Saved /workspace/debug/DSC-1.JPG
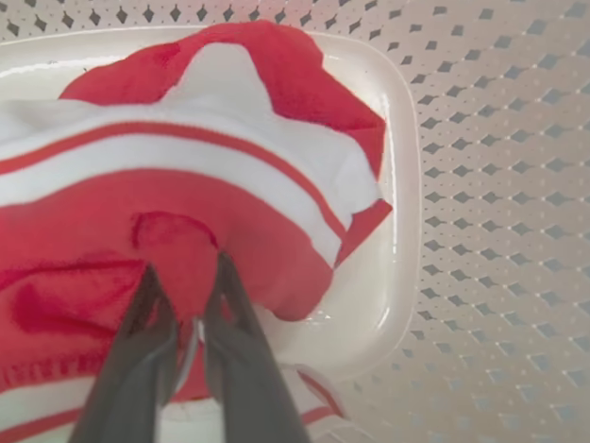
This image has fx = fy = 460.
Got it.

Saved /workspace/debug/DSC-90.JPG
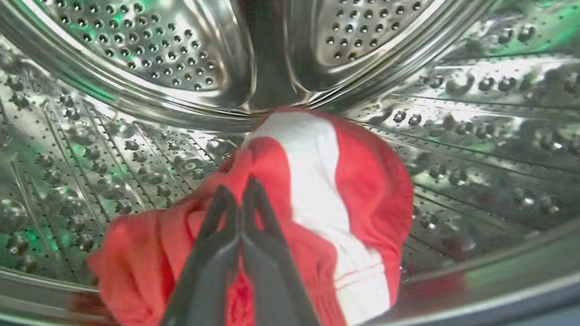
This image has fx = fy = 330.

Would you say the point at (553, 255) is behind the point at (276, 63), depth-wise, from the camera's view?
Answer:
No.
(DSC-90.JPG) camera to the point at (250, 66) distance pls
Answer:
38.2 cm.
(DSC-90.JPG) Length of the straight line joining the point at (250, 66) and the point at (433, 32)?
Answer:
19.9 cm.
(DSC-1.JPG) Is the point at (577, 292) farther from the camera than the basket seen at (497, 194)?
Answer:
No.
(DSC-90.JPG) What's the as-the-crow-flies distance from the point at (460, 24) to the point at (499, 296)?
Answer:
29.1 cm.
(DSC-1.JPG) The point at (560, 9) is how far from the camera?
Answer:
17.7 cm.
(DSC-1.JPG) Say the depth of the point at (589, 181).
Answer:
18.6 cm.
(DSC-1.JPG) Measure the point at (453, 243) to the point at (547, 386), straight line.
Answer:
7.8 cm.
